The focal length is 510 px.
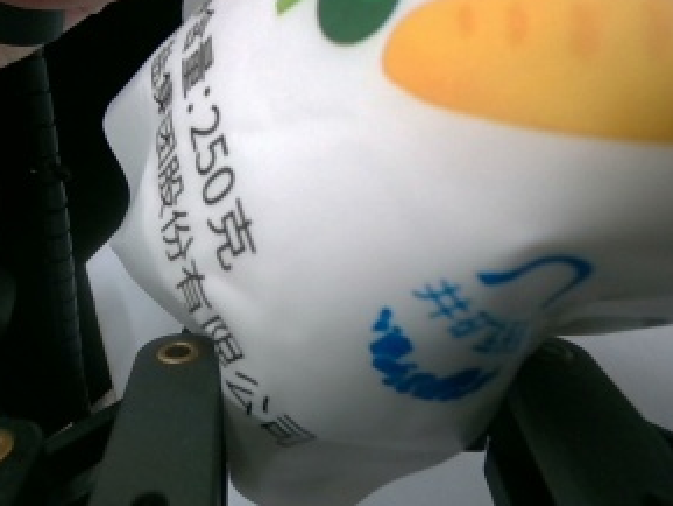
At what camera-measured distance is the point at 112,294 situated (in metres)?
0.326

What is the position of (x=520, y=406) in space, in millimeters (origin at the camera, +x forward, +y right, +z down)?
(68, 24, 20)

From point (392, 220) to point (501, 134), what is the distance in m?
0.012

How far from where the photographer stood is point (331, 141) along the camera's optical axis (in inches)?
1.98

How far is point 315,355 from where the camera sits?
0.191 feet

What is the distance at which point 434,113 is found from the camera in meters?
0.044

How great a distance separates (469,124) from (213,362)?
52 mm

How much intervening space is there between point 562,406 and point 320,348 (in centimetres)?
3.4

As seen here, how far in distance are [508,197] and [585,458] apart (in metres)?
0.035

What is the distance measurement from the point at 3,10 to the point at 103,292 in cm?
25.6

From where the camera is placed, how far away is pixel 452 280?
4.9cm

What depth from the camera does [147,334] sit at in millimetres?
274

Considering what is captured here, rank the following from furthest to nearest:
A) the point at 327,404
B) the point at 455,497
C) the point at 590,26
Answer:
the point at 455,497
the point at 327,404
the point at 590,26

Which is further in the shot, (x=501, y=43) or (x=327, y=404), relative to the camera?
(x=327, y=404)

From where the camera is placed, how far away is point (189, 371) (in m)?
0.073

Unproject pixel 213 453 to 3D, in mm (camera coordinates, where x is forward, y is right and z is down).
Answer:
(60, -15, 24)

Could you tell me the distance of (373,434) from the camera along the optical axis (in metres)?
0.064

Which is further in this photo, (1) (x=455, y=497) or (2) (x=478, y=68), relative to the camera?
(1) (x=455, y=497)

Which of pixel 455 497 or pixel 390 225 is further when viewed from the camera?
pixel 455 497

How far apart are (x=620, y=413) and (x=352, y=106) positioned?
51 mm

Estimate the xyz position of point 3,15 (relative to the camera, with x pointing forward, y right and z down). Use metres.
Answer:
(0.108, -0.076, -0.055)

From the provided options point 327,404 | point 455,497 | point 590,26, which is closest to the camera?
point 590,26

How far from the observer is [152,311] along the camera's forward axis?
0.937ft
